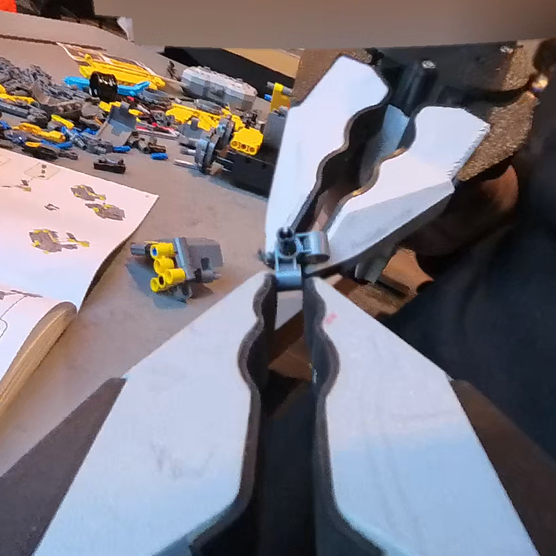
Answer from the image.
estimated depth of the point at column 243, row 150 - 48.0cm
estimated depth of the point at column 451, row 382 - 9.2cm
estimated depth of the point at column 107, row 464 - 7.6cm
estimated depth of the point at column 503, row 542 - 6.4cm
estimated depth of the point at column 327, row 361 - 10.1cm
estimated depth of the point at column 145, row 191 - 40.9cm
